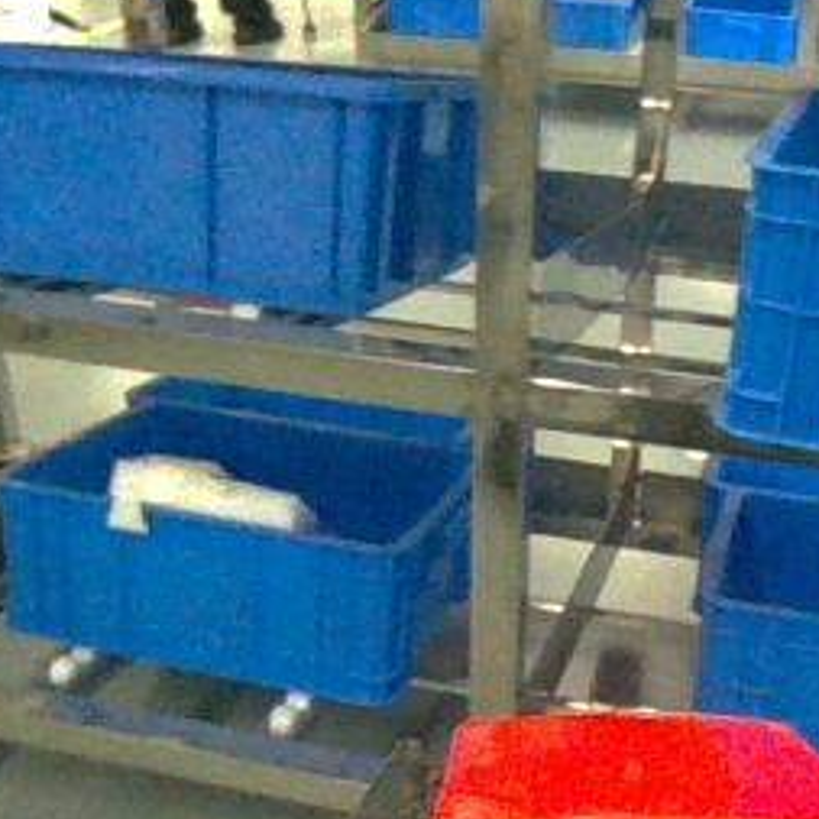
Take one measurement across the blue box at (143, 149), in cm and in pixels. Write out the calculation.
Real size ≈ 17.1 cm
Edge pixels: (134, 282), (150, 56)
Size in pixels = √((150 − 134)² + (282 − 56)²) = 227 px
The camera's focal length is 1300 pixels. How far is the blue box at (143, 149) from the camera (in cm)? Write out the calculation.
Depth = focal length × real size ÷ size in pixels = 1300 × 17.1 ÷ 227 = 97.9 cm
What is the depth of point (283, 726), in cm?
121.2
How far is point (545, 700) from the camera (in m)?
1.251
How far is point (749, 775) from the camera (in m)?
0.092
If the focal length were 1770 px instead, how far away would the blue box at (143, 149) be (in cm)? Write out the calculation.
Depth = focal length × real size ÷ size in pixels = 1770 × 17.1 ÷ 227 = 133.3 cm
